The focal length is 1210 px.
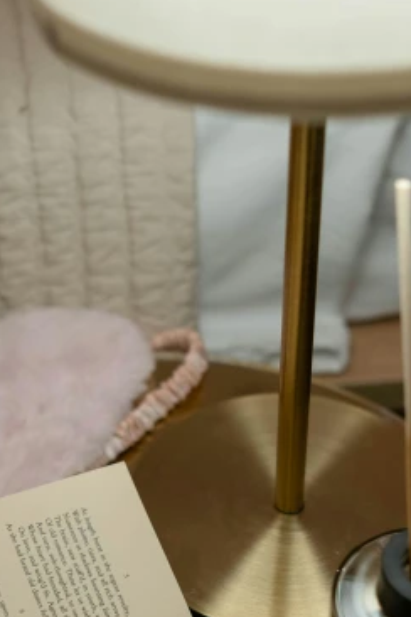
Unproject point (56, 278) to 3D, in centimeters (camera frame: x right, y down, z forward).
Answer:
(-11, -2, 92)

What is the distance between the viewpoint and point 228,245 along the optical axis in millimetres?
946

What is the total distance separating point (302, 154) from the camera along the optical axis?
54 centimetres

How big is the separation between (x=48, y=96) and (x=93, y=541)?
0.38 metres

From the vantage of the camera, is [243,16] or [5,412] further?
[5,412]

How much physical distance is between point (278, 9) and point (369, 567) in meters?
0.28

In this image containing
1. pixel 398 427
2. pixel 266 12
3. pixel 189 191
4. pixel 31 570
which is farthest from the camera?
pixel 189 191

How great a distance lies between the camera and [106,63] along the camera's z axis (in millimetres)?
406

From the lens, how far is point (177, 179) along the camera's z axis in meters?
0.90

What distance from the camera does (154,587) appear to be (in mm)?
586

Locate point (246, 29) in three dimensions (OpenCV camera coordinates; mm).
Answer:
(12, -83, 371)

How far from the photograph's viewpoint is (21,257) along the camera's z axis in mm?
904

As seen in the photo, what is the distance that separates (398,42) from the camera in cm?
37

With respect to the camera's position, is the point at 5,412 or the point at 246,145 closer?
the point at 5,412

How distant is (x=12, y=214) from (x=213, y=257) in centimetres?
16

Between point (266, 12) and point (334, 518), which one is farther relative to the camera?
point (334, 518)

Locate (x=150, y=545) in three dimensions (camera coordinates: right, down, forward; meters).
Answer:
(-0.03, 0.12, 0.60)

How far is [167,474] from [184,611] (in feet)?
0.39

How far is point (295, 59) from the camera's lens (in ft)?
1.22

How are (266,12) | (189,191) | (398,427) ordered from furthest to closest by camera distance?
(189,191) → (398,427) → (266,12)

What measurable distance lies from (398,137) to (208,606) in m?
0.45

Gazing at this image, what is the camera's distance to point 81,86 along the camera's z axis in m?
0.87

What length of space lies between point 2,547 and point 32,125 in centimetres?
37
